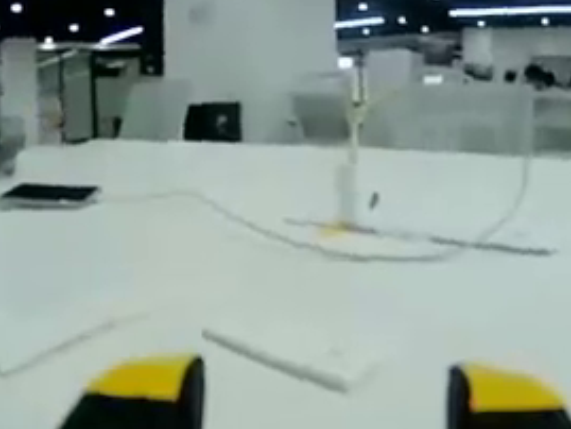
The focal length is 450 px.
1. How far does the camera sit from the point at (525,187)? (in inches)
About 23.4in.
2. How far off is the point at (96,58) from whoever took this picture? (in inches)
About 199.5in.
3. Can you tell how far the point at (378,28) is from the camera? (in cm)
About 471.1cm.
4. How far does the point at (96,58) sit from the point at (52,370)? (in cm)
About 572.9cm.
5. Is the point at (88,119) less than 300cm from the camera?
No.
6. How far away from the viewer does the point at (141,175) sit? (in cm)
About 83.4cm.
